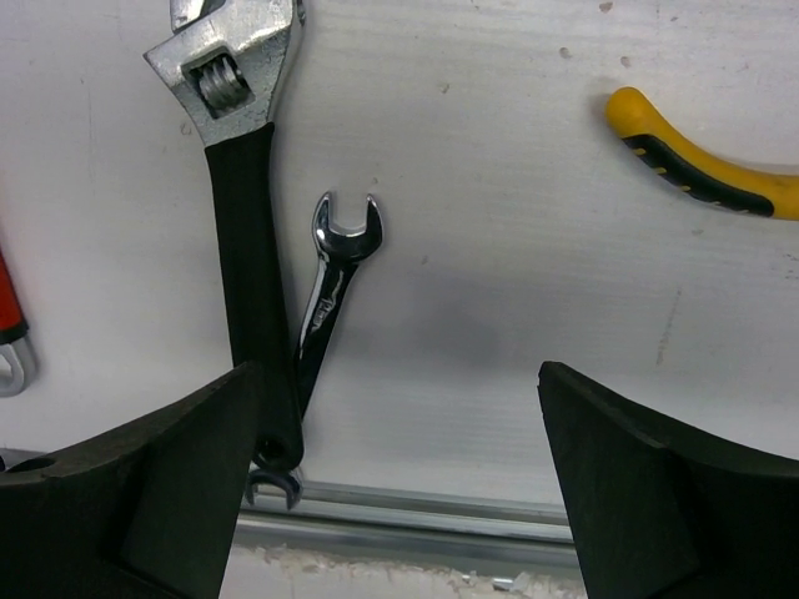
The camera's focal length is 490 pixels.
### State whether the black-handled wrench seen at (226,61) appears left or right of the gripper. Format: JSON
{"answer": "left"}

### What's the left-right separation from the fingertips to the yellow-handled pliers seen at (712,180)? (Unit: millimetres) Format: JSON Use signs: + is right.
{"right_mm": 91}

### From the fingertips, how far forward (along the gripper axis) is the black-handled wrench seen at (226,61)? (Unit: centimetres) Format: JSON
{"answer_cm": 6.9}

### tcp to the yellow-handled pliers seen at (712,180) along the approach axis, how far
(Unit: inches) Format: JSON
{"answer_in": 1.5}

